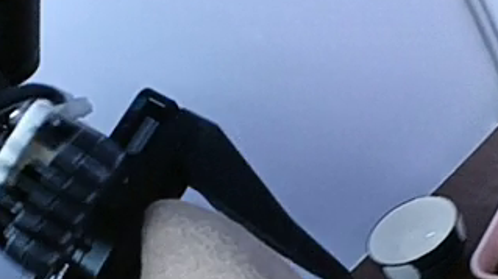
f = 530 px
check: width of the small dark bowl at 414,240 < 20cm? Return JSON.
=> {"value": true}
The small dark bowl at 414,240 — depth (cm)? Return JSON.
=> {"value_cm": 56.2}
